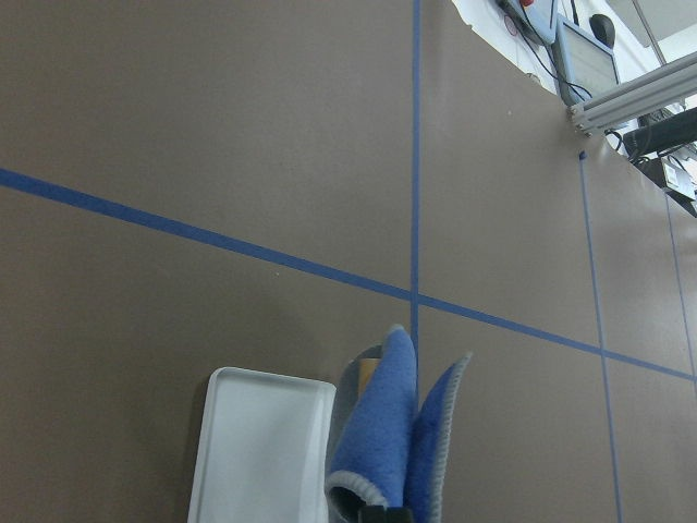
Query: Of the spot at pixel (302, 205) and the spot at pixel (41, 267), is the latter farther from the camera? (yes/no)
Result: no
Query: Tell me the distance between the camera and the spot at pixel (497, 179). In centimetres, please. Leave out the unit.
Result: 63.3
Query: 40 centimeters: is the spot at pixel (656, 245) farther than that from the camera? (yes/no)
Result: yes
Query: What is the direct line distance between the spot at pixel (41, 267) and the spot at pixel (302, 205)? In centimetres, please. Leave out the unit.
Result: 19.8
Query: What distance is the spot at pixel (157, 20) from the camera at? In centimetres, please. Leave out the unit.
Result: 37.4
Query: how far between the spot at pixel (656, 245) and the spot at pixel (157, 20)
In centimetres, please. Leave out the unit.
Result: 93.3
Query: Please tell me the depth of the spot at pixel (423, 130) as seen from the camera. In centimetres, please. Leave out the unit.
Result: 55.5
